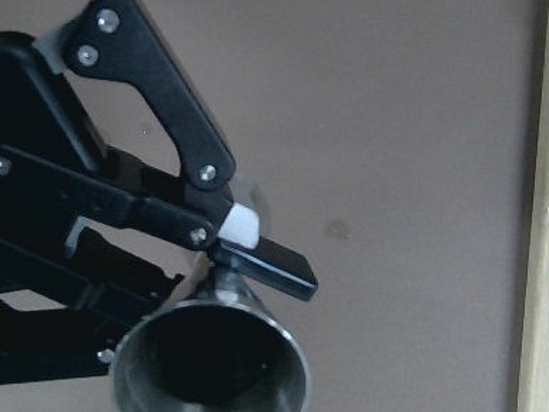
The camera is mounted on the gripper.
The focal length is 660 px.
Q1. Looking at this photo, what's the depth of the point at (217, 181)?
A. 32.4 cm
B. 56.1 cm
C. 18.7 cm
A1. C. 18.7 cm

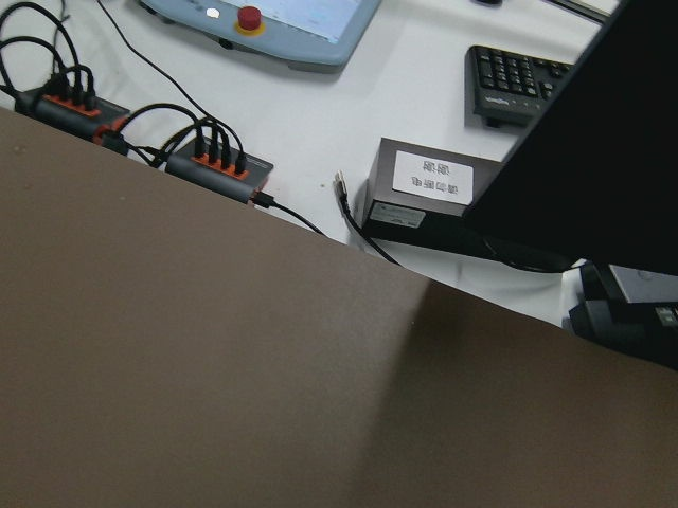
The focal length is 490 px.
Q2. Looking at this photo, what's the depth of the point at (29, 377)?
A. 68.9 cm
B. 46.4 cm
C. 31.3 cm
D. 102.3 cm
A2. C. 31.3 cm

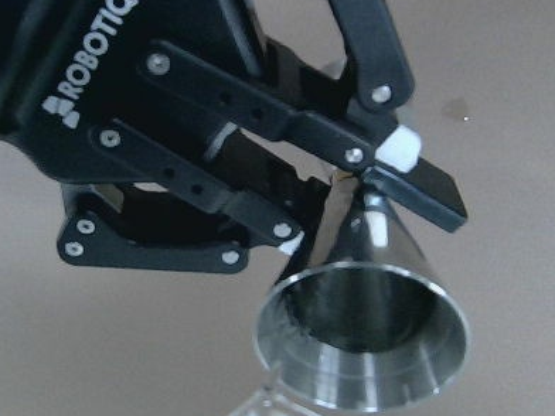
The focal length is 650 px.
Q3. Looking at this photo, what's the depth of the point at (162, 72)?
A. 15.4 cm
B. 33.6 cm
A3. A. 15.4 cm

